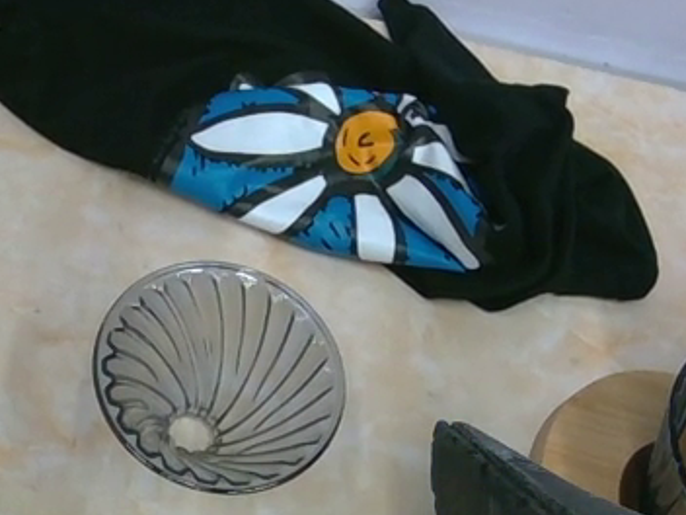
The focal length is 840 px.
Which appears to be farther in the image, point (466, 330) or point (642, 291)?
point (642, 291)

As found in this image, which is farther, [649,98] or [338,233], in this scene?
[649,98]

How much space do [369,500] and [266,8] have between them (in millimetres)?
320

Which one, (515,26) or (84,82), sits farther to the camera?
(515,26)

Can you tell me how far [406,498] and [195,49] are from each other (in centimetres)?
29.6

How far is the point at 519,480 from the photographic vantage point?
11.7 centimetres

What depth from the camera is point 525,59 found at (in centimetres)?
69.2

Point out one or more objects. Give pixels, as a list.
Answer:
- ribbed glass dripper [219,377]

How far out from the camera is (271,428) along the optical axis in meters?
0.39

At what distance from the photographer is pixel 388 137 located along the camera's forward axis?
527 mm

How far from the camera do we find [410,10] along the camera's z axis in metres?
0.66

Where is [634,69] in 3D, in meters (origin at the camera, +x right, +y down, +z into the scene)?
(0.223, -0.145, 0.730)

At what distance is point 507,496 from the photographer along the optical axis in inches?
4.63

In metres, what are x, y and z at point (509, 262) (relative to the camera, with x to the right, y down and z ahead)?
(0.090, 0.004, 0.497)

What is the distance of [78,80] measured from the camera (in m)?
0.50

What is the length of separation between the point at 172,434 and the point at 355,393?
10.9 cm

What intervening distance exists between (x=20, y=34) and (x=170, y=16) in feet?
0.31

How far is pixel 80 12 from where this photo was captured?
0.52m
